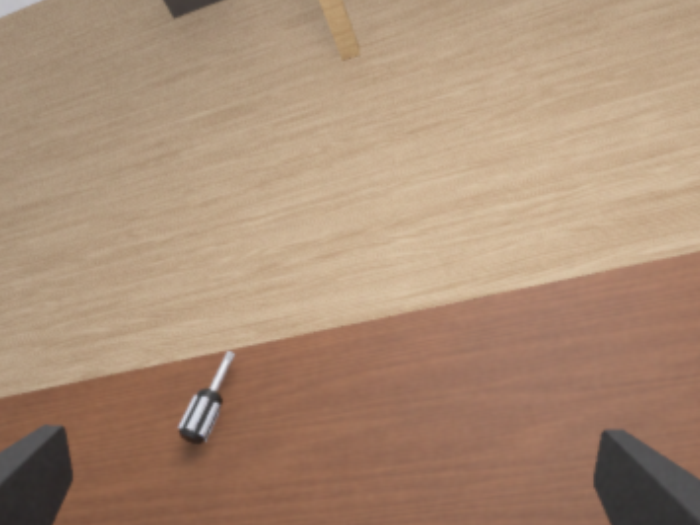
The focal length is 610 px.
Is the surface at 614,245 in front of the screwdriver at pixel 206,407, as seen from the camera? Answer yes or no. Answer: no
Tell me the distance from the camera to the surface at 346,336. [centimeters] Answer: 57 centimetres
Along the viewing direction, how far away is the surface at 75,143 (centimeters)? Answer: 263 centimetres
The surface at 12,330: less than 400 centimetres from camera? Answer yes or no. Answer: yes
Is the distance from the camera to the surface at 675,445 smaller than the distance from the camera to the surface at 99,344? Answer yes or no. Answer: yes
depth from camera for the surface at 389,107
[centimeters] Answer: 200 centimetres
